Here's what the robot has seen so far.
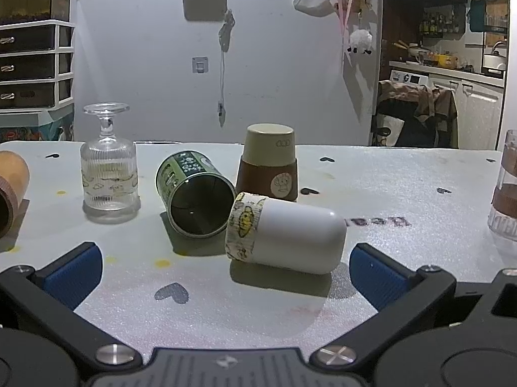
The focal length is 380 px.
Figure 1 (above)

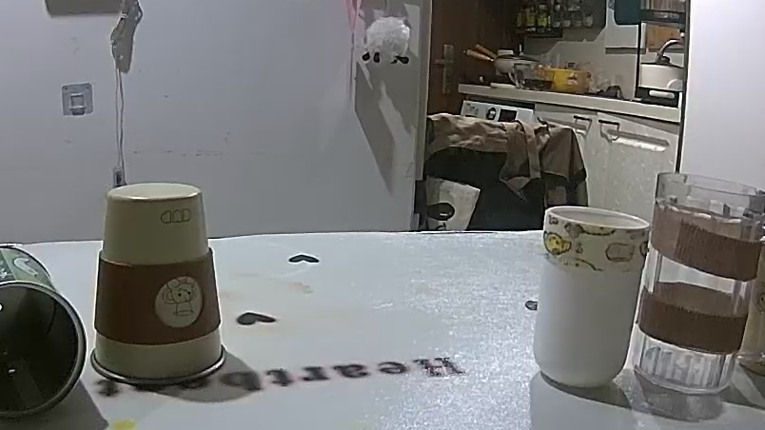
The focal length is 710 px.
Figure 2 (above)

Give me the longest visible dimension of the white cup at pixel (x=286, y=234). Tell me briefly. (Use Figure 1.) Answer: 0.102 meters, roughly.
